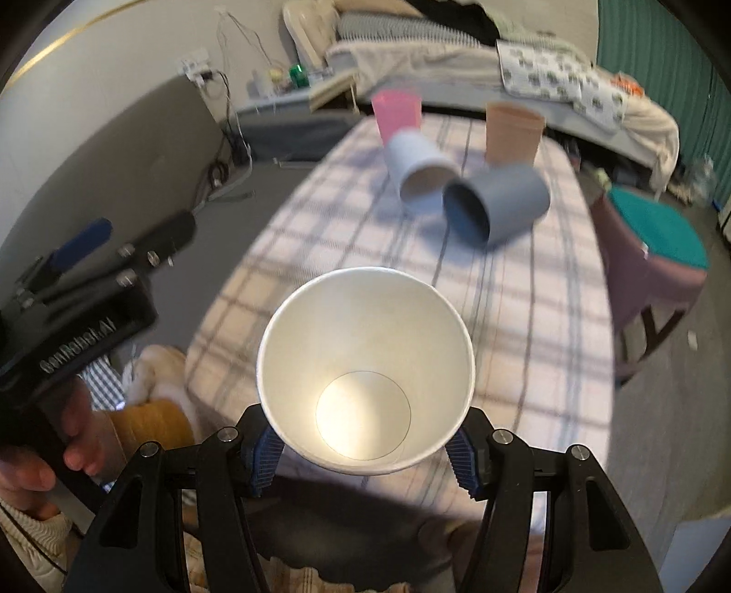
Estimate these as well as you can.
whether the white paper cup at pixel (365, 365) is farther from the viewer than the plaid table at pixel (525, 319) No
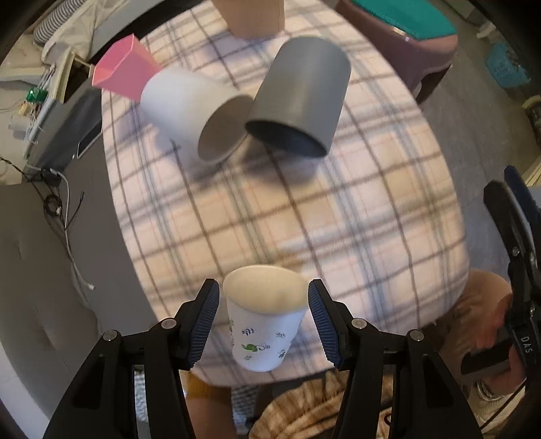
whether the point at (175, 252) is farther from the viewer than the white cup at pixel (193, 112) Yes
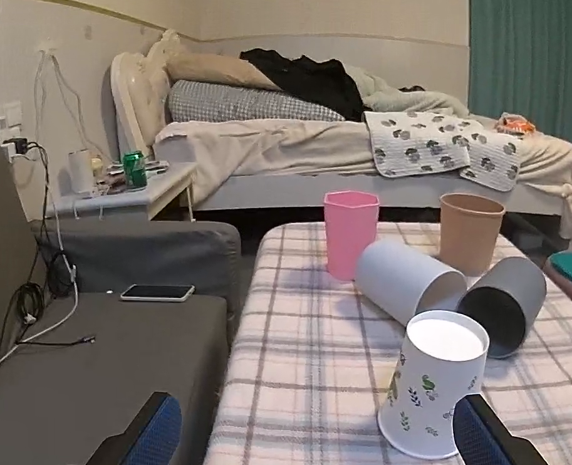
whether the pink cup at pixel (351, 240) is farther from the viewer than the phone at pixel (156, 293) No
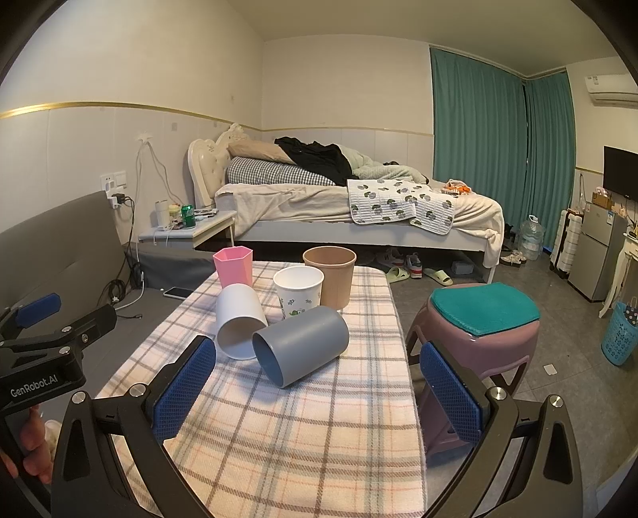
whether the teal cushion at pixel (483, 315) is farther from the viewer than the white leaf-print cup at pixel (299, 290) Yes
